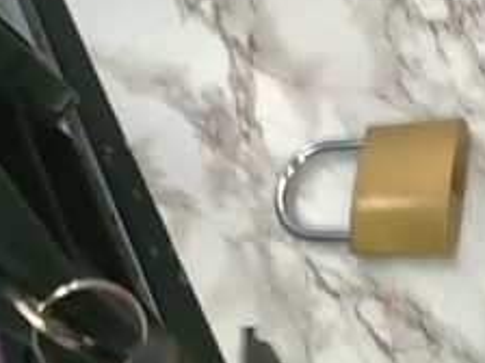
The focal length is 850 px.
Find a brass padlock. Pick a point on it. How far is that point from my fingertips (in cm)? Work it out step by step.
Where the fingertips would meet: pixel (206, 359), depth ~ 14.9 cm
Brass padlock: pixel (412, 165), depth ~ 39.5 cm
Ahead = object depth - fingertip depth = 39.5 - 14.9 = 24.6 cm
Right of the fingertips ~ 8.5 cm
Down from the fingertips ~ -5.7 cm
Distance = sqrt(ahead**2 + right**2 + down**2) = sqrt(24.6**2 + 8.5**2 + (-5.7)**2) = 26.6 cm
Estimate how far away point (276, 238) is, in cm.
45.3
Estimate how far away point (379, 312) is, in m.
0.406
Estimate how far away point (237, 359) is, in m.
0.445
